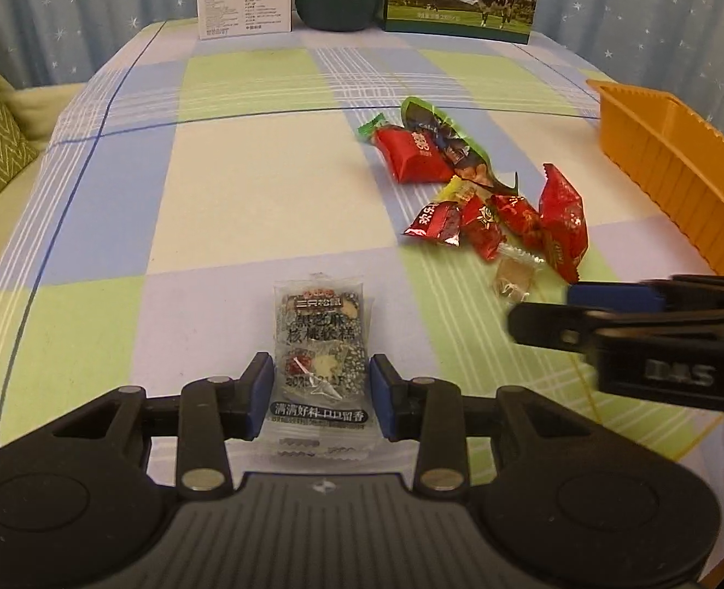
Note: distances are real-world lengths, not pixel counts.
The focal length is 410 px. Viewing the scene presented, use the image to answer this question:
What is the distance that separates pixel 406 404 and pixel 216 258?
0.16 metres

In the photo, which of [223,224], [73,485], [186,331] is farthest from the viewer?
[223,224]

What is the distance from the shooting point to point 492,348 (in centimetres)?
20.1

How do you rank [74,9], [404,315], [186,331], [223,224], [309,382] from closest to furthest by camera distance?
[309,382]
[186,331]
[404,315]
[223,224]
[74,9]

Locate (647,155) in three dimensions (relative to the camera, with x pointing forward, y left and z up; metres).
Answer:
(0.293, -0.268, 0.119)

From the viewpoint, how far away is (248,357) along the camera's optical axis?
0.18m

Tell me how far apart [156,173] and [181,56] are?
26.7 cm

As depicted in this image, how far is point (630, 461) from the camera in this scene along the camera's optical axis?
0.06 m

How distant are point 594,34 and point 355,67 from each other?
72.7cm

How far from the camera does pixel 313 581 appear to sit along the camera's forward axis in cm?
4.3

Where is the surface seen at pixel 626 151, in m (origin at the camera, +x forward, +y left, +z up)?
(0.319, -0.262, 0.131)

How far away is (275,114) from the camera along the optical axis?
1.067 ft

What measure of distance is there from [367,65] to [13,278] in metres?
0.41

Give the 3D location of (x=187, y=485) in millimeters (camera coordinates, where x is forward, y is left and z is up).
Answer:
(58, 28, -32)

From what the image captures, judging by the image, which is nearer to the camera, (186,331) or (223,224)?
(186,331)

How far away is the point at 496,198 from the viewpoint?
0.25 m

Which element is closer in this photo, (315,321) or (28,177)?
(315,321)

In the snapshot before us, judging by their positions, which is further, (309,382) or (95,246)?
(95,246)

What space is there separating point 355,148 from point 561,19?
782mm

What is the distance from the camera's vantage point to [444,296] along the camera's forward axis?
0.719 ft

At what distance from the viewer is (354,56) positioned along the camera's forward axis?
1.413ft

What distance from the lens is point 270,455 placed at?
0.496 feet

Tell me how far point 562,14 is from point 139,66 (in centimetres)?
86.1
